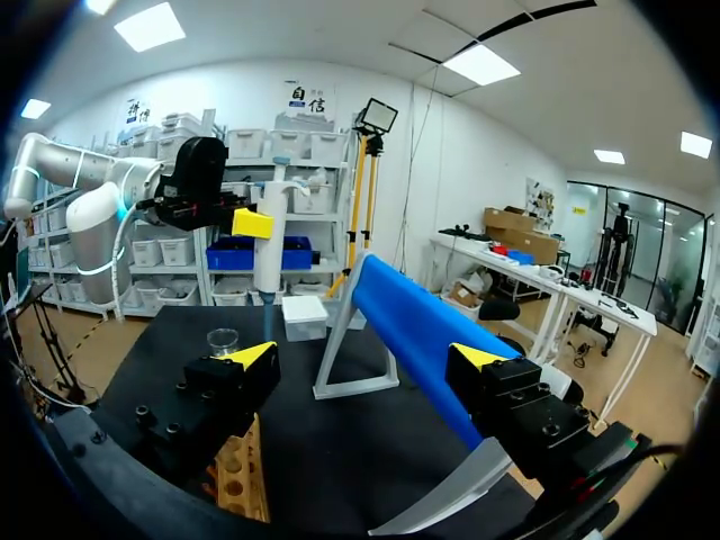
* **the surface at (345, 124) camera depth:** 212.8 cm
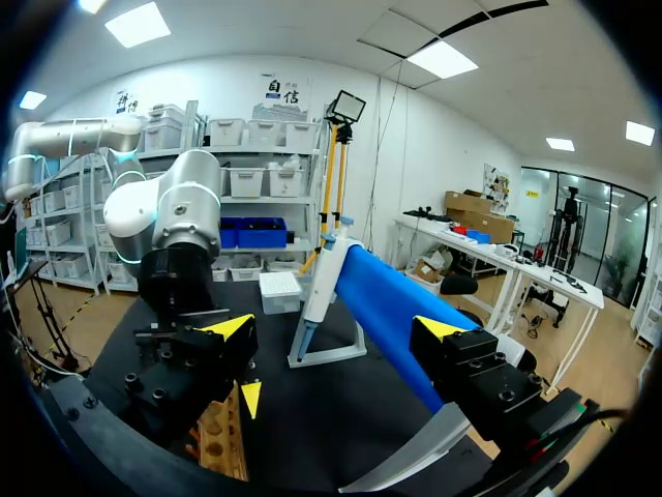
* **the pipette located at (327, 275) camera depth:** 26.9 cm
